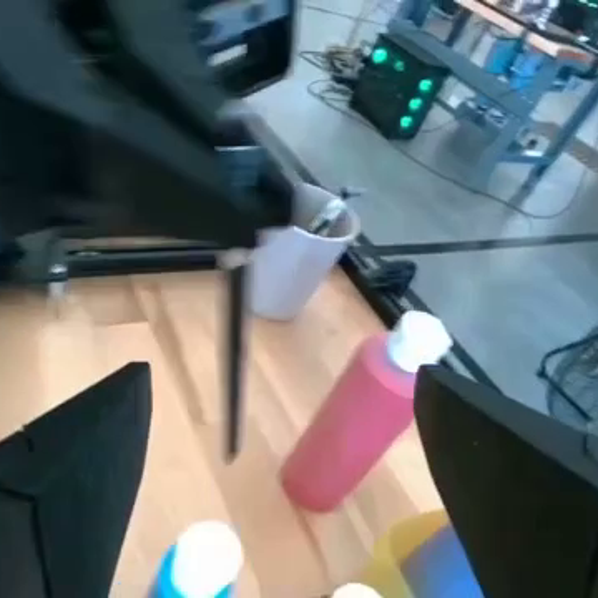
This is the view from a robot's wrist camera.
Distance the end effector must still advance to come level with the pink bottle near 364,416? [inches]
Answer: 6.6 inches in the pointing direction.
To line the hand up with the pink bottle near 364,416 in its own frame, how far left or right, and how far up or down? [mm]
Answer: You'd move 61 millimeters to the right and 116 millimeters down.
